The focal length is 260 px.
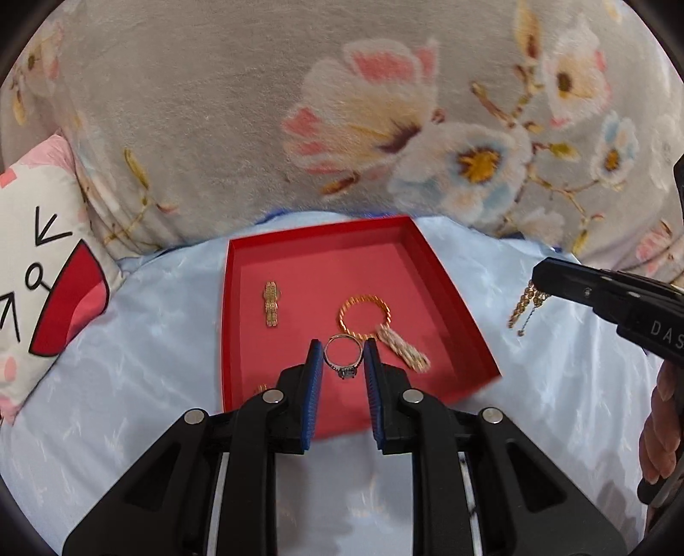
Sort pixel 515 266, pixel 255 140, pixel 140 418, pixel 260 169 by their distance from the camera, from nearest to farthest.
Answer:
1. pixel 140 418
2. pixel 255 140
3. pixel 260 169
4. pixel 515 266

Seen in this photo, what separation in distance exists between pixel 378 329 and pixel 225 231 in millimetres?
271

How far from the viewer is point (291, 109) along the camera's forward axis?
245 millimetres

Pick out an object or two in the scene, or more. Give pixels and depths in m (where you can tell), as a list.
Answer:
- silver ring (342, 355)
- red tray (453, 299): 0.268 m
- gold bangle (363, 316)

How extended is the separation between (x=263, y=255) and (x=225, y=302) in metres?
0.106

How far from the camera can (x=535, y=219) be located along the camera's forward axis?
38.2 centimetres

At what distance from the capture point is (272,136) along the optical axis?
0.885 ft

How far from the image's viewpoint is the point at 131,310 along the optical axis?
26.6 cm

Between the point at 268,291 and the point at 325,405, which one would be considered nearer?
the point at 325,405

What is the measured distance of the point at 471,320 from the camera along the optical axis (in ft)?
0.786

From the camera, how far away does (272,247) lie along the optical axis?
33.2 centimetres

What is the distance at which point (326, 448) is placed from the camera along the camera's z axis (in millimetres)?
200

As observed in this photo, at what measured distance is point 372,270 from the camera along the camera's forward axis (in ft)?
1.118

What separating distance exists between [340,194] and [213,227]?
0.199m

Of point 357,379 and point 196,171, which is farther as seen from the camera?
point 196,171

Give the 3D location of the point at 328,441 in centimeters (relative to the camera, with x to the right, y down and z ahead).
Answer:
(-1.3, 14.7, 20.5)

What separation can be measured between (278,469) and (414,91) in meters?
0.399

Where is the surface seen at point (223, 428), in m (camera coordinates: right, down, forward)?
(-0.037, 0.047, 0.067)
